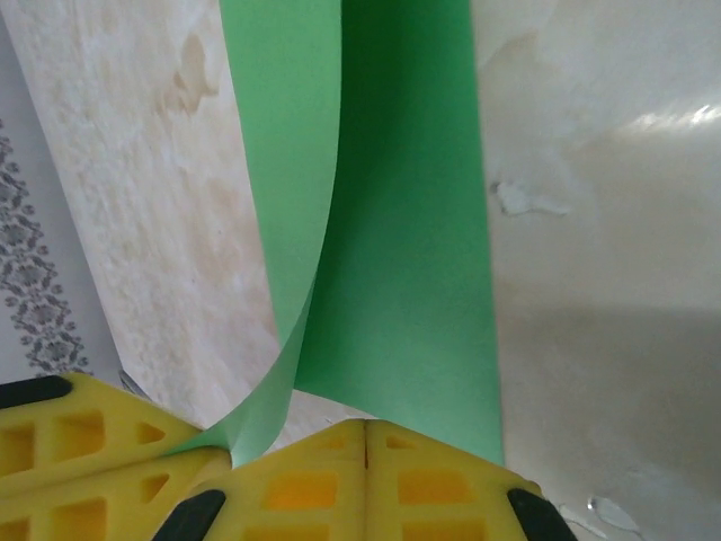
Prompt: Who's farther from the camera here, the surface at x=421, y=371 or the surface at x=139, y=296?
Options: the surface at x=421, y=371 | the surface at x=139, y=296
Response: the surface at x=139, y=296

Prompt: Estimate depth: the surface at x=159, y=174.
Options: 6 centimeters | 26 centimeters | 55 centimeters | 13 centimeters
Response: 26 centimeters

Prompt: The surface at x=56, y=102 is further than the surface at x=475, y=216 by how much?
Options: 18 centimeters | 34 centimeters
Response: 34 centimeters

Prompt: What's the depth to the surface at x=507, y=184?
Options: 6 centimeters | 9 centimeters
Response: 9 centimeters

Prompt: How far is the surface at x=139, y=296 from the surface at x=421, y=371?
Options: 72 centimeters | 36 centimeters
Response: 36 centimeters

Prompt: Depth of the surface at x=283, y=339 from the viewer?
Options: 28 centimeters | 20 centimeters
Response: 20 centimeters

Prompt: distance the surface at x=56, y=102 and the surface at x=283, y=339
Options: 19 centimeters | 42 centimeters | 29 centimeters
Response: 42 centimeters

